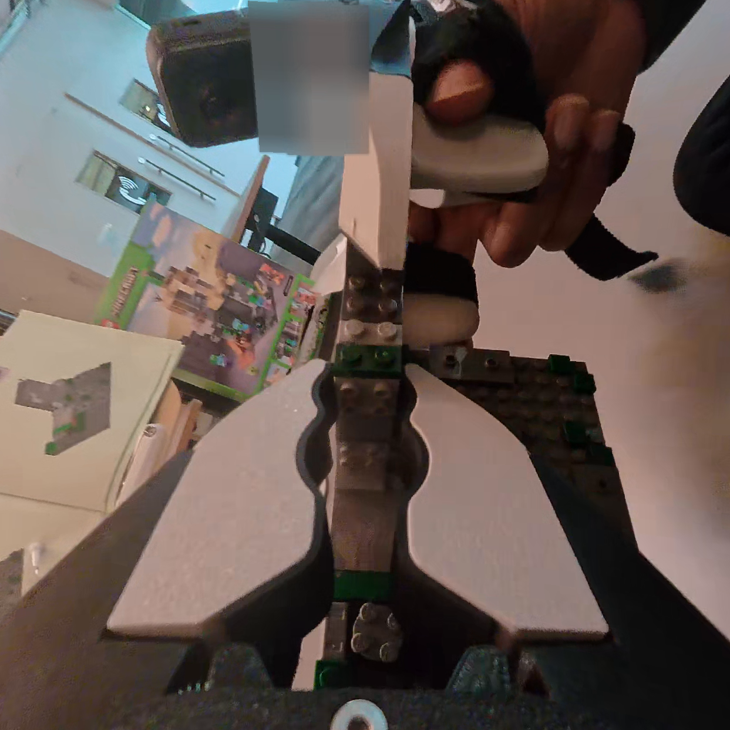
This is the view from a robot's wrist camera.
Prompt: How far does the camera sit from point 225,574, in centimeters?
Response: 6.7 cm

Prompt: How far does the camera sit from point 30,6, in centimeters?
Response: 486.3 cm

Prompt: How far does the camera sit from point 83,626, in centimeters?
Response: 5.9 cm

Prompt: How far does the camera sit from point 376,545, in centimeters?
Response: 13.3 cm

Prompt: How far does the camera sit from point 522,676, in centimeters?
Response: 5.8 cm

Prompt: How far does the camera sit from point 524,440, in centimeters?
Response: 15.9 cm

